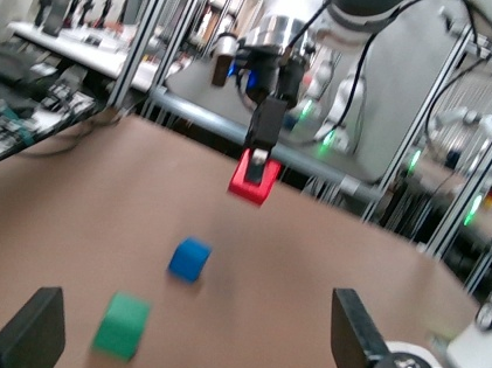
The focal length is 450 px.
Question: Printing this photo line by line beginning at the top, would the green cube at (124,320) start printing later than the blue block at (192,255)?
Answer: yes

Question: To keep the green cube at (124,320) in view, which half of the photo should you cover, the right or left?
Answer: right

